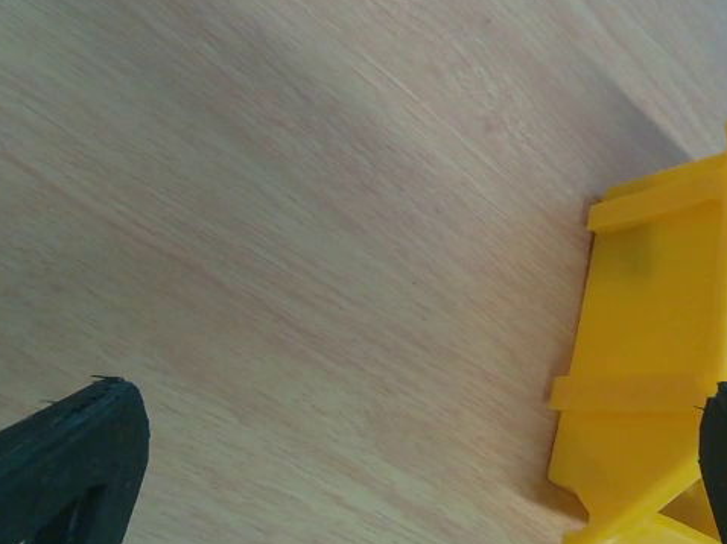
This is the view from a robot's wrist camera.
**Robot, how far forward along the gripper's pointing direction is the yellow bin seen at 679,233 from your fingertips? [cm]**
14.8 centimetres

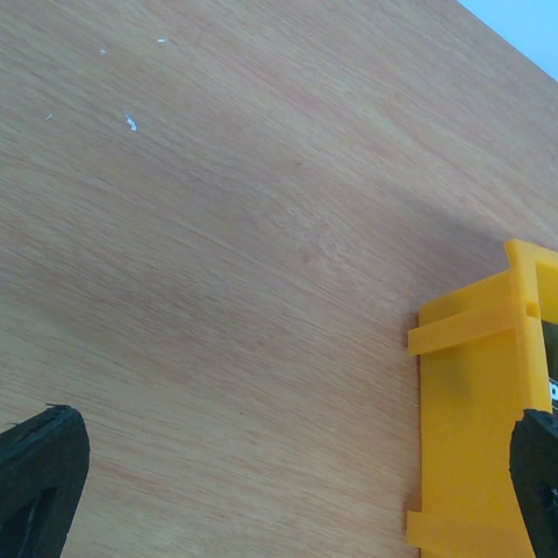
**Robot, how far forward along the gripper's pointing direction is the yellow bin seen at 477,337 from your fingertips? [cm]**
10.3 centimetres

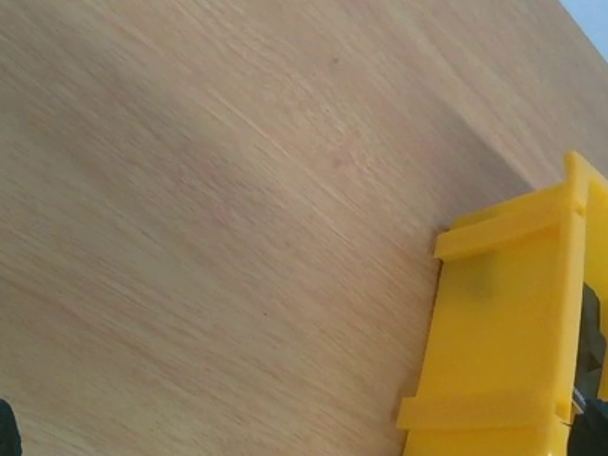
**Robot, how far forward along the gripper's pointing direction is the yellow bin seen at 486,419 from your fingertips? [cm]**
9.5 centimetres

